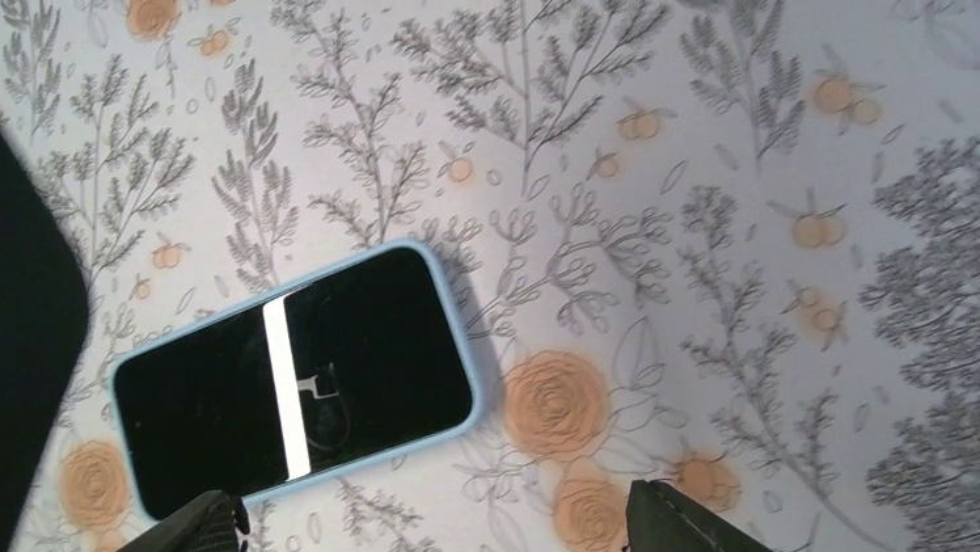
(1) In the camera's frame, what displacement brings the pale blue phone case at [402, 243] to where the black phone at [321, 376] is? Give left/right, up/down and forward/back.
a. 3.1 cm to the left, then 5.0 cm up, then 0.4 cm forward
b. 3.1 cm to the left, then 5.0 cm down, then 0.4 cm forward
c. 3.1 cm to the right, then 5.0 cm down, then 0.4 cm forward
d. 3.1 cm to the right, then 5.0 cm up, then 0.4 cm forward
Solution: b
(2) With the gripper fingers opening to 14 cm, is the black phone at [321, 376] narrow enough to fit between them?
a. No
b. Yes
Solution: b
